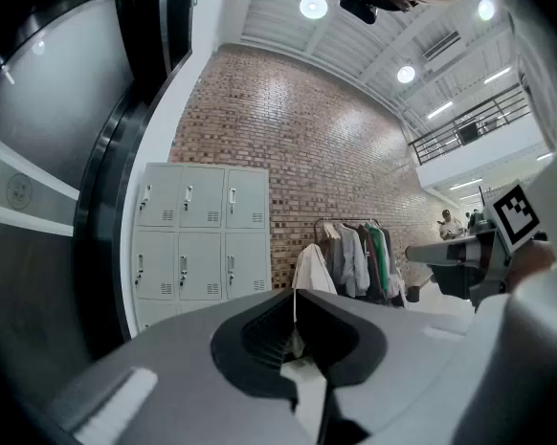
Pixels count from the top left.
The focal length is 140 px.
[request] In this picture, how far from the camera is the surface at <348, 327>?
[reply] 5.6 centimetres
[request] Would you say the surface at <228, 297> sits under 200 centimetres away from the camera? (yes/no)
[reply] yes
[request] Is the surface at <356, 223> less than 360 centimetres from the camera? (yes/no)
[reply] yes
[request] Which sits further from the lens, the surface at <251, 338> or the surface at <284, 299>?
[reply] the surface at <284, 299>
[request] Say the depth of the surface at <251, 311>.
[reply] 7.3 centimetres
